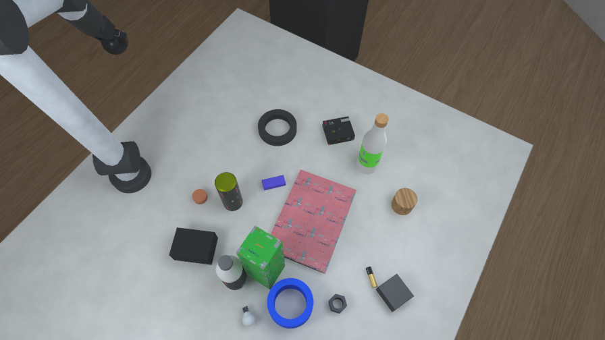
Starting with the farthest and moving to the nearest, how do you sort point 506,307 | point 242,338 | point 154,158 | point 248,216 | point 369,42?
1. point 369,42
2. point 506,307
3. point 154,158
4. point 248,216
5. point 242,338

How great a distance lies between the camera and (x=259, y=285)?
969 mm

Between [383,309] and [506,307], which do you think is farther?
[506,307]

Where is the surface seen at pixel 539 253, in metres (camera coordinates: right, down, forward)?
(1.161, 0.412, 1.933)

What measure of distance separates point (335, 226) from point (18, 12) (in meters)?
0.772

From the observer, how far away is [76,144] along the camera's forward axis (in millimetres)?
2187

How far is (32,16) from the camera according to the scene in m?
0.643

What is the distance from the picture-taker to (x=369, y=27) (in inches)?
103.52

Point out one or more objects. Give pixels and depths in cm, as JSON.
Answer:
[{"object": "box", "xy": [394, 293], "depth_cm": 93.3}, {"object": "nut", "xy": [342, 301], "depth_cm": 93.7}, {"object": "block", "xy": [273, 182], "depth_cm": 108.1}]

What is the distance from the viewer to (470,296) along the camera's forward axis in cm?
96.2

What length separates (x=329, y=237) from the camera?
3.316ft

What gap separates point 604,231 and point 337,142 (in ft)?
5.577

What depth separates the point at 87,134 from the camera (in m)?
0.827

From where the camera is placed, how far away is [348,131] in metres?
1.146

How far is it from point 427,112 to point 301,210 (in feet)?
1.675

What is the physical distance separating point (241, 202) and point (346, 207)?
27.9 centimetres

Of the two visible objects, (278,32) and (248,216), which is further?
(278,32)

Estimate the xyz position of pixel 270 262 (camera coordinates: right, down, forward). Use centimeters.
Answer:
(-6.5, 18.9, 80.2)
